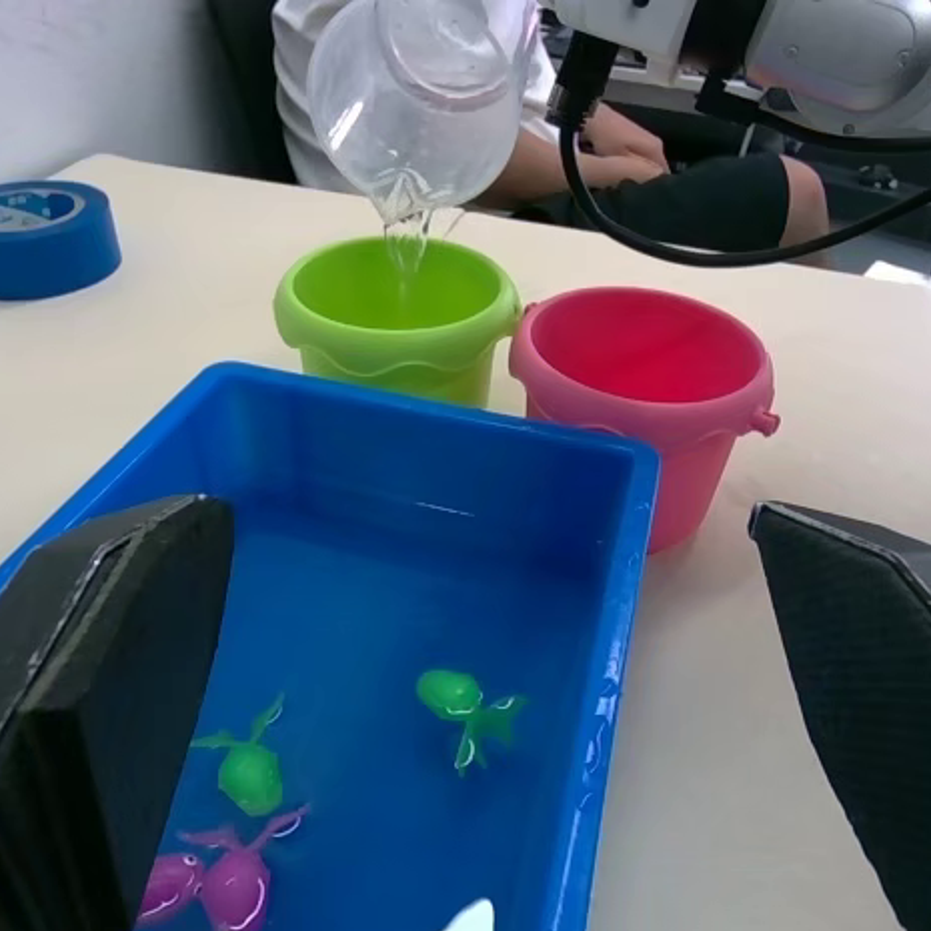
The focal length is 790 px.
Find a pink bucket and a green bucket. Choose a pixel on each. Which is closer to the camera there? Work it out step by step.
Pink bucket: pixel (649, 365), depth ≈ 40.0 cm
Green bucket: pixel (427, 341), depth ≈ 34.4 cm
Depths: 34.4 < 40.0
Closer: green bucket
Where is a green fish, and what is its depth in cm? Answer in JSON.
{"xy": [449, 691], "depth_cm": 26.8}
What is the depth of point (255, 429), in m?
0.342
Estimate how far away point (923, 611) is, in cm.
6.8
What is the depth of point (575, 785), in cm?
19.6
